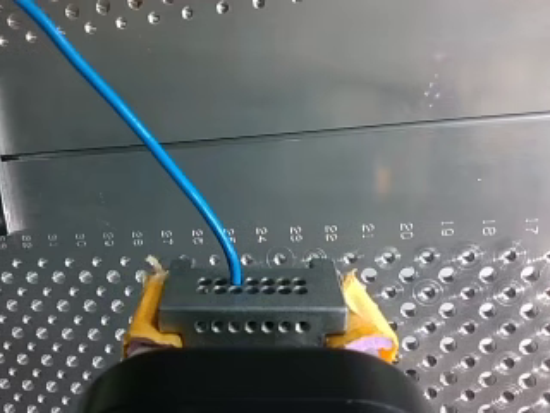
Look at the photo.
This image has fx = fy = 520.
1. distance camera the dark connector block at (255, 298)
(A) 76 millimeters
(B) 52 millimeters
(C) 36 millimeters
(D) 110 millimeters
D
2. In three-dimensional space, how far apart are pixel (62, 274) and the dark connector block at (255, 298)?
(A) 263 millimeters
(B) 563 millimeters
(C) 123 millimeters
A
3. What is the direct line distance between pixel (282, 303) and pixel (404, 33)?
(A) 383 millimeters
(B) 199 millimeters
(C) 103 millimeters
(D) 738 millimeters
B
